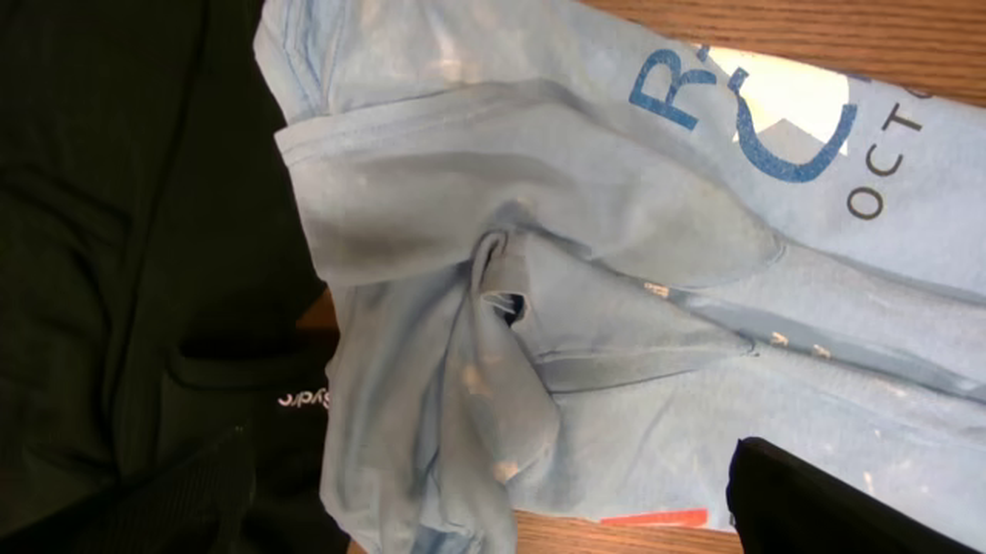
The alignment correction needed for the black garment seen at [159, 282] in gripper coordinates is 17 cm to the left and 4 cm down.
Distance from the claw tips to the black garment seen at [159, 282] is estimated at 23 cm.
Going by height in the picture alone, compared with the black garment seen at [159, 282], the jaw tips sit lower.
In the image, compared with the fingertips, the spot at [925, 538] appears lower.
